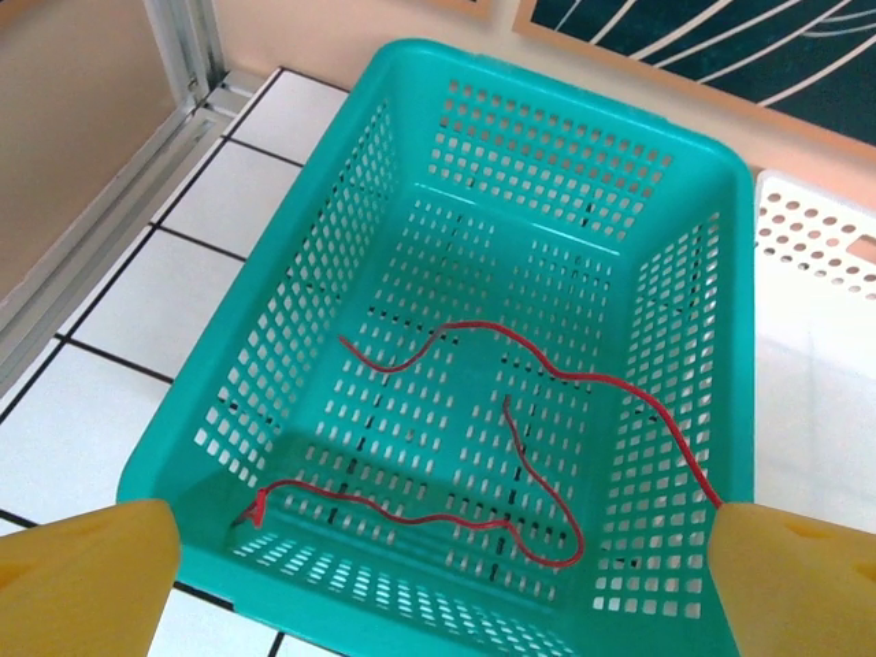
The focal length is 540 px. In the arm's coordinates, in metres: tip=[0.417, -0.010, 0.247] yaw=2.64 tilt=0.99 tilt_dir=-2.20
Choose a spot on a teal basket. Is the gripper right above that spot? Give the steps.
Teal basket: at (472, 188)
Going straight down, the gripper lands at: (371, 593)
Offset right in the image ≈ 0.067 m
Offset up in the image ≈ 0.293 m
Image right, in the arm's axes = (cos(yaw), sin(yaw)) = (cos(2.64), sin(2.64)) = (-0.877, 0.481)
Image up, in the arm's axes = (-sin(yaw), cos(yaw)) = (-0.481, -0.877)
Move = offset right * image right + offset up * image up = 0.067 * (-0.877, 0.481) + 0.293 * (-0.481, -0.877) = (-0.200, -0.225) m
Target = tip + move = (0.417, -0.010) + (-0.200, -0.225) = (0.217, -0.235) m
Distance to move = sqrt((-0.200)^2 + (-0.225)^2) = 0.301 m
Lined up (within 0.02 m)? 0.301 >= 0.02, so no
